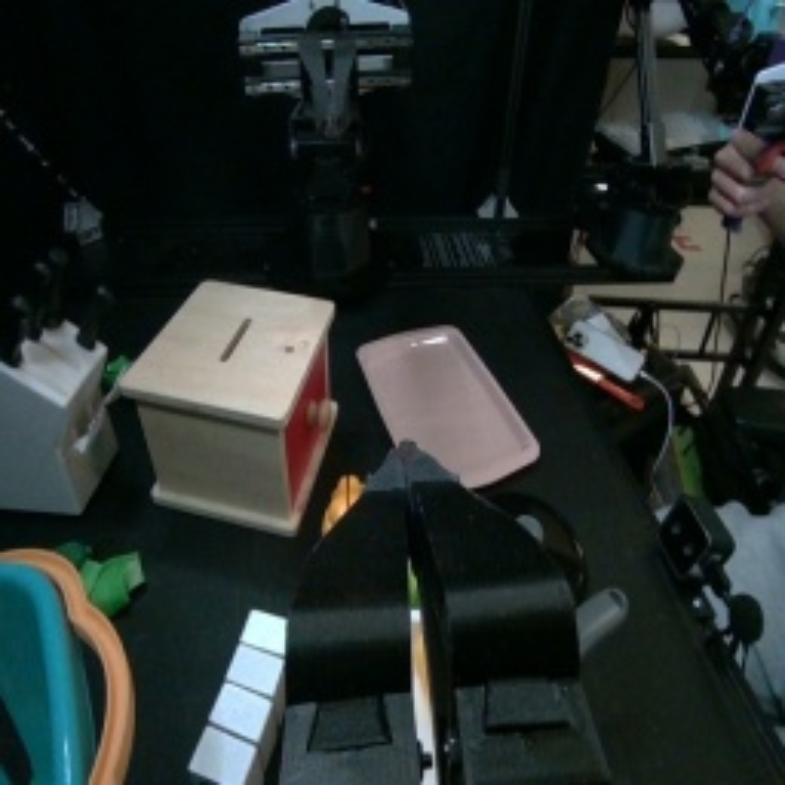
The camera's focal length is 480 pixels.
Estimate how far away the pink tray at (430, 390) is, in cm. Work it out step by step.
Real size ≈ 19.5 cm
Opposite edges: (394, 338), (492, 479)
Size in pixels = √((492 − 394)² + (479 − 338)²) = 172 px
Depth = focal length × real size ÷ size in pixels = 480 × 19.5 ÷ 172 = 54.4 cm
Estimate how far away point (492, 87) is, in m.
0.720
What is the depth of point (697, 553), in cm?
40.0
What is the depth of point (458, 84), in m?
0.716
